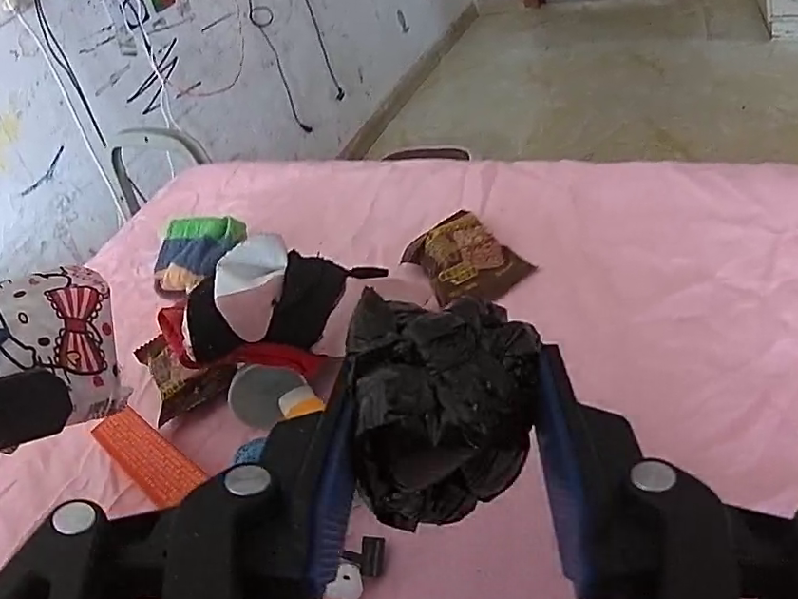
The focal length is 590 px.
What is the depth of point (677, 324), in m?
0.215
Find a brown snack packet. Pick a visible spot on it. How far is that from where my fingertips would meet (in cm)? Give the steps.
Where the fingertips would meet: pixel (452, 386), depth ≈ 12.9 cm
Brown snack packet: pixel (463, 260), depth ≈ 26.6 cm
Ahead = object depth - fingertip depth = 26.6 - 12.9 = 13.7 cm
Right of the fingertips ≈ 0.6 cm
Down from the fingertips ≈ -2.0 cm
Distance = sqrt(ahead^2 + right^2 + down^2) = sqrt(13.7^2 + 0.6^2 + (-2.0)^2) = 13.9 cm
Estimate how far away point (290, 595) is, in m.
0.064
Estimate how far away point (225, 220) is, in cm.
31.7
